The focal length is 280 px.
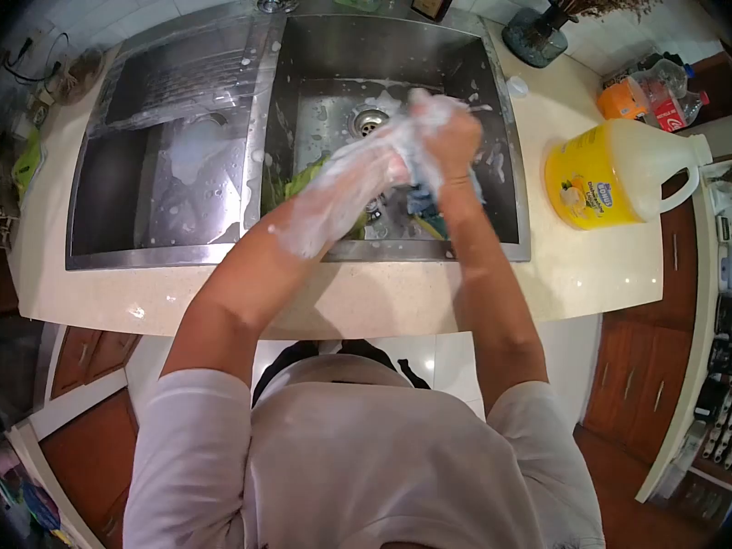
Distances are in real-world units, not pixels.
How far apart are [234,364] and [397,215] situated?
17.02 inches

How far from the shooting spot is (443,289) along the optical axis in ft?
1.190

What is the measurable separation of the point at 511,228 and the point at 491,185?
9.4cm

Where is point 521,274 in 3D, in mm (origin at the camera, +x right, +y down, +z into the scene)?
(237, -1, 383)

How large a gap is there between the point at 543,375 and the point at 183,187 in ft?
2.351

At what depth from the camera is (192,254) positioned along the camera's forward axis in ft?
1.904

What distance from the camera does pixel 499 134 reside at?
1.260 feet

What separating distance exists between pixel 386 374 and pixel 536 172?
15.58 inches

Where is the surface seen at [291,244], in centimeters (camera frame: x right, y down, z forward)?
(-6.4, -2.6, 23.8)

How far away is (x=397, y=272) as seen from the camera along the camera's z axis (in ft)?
1.160

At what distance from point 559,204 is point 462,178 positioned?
210 mm

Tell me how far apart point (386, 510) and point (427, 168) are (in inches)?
12.57

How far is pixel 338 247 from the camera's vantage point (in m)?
0.339

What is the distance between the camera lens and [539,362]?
0.265 metres

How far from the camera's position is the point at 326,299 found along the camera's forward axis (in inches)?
13.43

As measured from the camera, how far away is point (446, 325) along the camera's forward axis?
1.189 ft

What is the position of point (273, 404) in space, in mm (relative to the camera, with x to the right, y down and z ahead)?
(-77, 107, 206)

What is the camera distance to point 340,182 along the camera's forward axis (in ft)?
0.855
